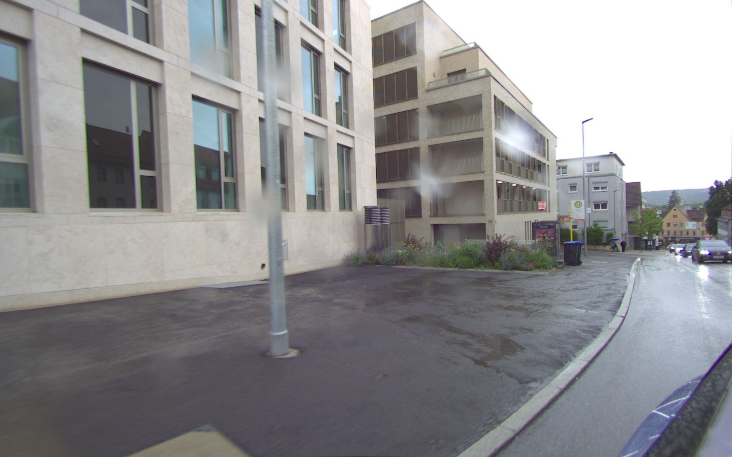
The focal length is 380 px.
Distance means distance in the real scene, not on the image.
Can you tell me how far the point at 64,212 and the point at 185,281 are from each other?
3275 mm

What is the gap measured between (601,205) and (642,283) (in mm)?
51294

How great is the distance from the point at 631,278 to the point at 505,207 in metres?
15.8

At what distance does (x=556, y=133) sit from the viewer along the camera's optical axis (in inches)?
1848

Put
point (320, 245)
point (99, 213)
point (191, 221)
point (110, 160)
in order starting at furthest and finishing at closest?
point (320, 245) → point (191, 221) → point (110, 160) → point (99, 213)

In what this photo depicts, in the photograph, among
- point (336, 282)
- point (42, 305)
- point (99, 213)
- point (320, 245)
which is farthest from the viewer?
point (320, 245)

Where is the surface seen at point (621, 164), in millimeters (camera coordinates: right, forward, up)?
(42553, 61788, 9432)

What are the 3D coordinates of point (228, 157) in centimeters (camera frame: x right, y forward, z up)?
(-435, 1245, 211)

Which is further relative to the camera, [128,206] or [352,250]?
[352,250]

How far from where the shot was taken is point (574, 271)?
48.0 feet

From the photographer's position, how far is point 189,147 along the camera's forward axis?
10315mm

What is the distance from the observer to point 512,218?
29.4 m

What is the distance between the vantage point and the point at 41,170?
288 inches

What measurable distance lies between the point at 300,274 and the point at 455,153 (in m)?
20.2

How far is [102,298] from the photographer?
808cm

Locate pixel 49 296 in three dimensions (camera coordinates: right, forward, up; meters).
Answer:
(-6.01, 7.31, -1.33)

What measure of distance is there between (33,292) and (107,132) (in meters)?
3.63

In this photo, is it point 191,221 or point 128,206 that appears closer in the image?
point 128,206

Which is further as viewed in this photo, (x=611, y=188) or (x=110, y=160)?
(x=611, y=188)

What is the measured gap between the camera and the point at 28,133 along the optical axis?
734 centimetres

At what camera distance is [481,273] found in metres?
13.8

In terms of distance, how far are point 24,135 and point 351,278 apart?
8786mm

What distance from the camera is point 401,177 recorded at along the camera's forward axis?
98.9ft
